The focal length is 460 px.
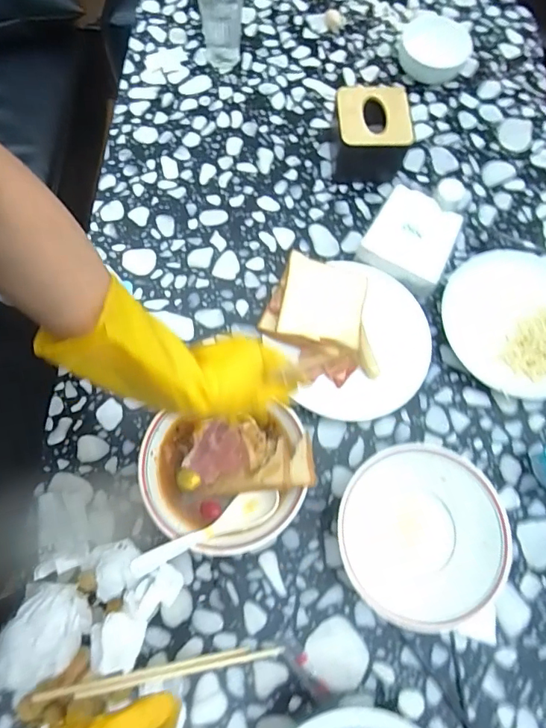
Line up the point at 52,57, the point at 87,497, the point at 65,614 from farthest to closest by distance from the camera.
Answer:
the point at 52,57 > the point at 87,497 > the point at 65,614

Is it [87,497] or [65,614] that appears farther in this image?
[87,497]

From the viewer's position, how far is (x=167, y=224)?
2.276 feet

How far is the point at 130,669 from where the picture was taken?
0.483 m

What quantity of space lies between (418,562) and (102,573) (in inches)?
14.26

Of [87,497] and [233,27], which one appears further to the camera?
[233,27]

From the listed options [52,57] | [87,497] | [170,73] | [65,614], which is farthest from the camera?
[52,57]

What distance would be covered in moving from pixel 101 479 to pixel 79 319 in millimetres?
326

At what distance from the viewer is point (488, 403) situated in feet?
2.059

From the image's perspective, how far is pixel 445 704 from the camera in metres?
0.514

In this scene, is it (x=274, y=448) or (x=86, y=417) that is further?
(x=86, y=417)

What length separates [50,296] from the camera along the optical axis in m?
0.297

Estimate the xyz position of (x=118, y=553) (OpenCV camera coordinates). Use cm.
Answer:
(-17.9, 22.0, 52.8)

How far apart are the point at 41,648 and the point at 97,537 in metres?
0.119

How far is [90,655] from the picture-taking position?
47.5 cm

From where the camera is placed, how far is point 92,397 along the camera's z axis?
60.2cm

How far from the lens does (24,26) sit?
994 mm

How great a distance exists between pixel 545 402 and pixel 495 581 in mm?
263

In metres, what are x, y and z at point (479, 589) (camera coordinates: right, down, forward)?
(0.225, 0.245, 0.495)

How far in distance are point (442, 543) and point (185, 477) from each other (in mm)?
307

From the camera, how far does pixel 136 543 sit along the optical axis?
0.548 meters

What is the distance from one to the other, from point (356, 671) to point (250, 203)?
2.121 ft

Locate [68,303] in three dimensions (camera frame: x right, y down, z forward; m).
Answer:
(-0.137, -0.041, 0.305)
